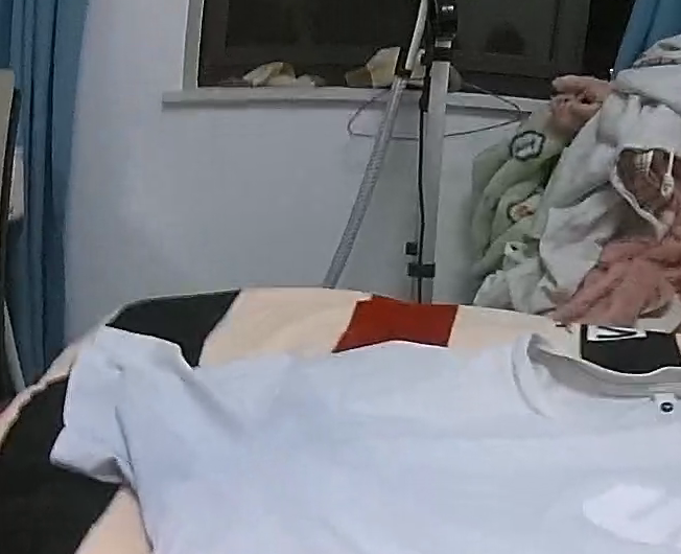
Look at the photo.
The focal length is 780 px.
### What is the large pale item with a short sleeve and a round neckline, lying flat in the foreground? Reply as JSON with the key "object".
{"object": "T-shirt"}

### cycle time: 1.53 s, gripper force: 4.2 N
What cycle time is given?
1.53 s

### If you measured from the camera, would point (396, 132) or point (342, 476) be closer?
Point (342, 476)

### Pick the nearer of the spot located at (428, 546) and point (560, 379).
The spot located at (428, 546)

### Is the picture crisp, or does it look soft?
It looks rather soft, with fine details smeared.

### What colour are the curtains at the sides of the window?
Blue

